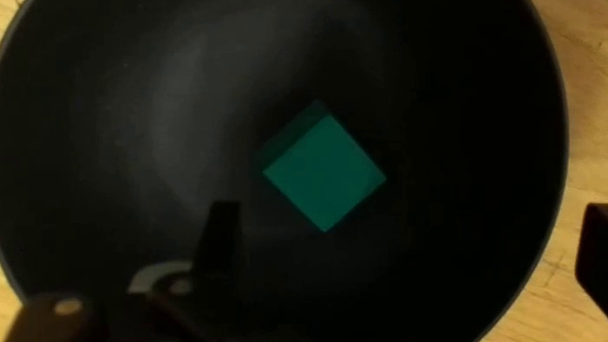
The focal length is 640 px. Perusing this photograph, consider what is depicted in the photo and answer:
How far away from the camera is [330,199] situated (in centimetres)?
22.6

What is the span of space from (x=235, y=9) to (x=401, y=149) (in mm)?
82

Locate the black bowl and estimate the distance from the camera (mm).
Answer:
[82, 67], 203 mm

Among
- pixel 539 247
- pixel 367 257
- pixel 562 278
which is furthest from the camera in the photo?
pixel 562 278

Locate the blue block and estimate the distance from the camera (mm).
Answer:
(326, 174), 223 mm

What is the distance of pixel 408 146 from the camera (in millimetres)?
244

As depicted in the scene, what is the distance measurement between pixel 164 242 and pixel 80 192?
0.127 ft

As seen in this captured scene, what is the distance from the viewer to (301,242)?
0.253m

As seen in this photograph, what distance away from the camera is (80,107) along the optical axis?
212mm

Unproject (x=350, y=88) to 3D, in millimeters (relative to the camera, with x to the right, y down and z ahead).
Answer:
(18, -31, 239)

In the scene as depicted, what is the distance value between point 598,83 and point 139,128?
0.181 metres

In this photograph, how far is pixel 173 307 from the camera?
109 mm

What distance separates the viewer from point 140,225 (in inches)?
9.33

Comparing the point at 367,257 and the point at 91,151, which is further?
the point at 367,257

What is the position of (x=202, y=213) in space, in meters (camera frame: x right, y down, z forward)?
(-0.039, 0.016, 0.247)

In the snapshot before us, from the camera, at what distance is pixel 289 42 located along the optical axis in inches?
9.13

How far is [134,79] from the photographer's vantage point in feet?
0.737

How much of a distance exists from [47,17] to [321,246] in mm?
133

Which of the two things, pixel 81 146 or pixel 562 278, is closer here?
pixel 81 146
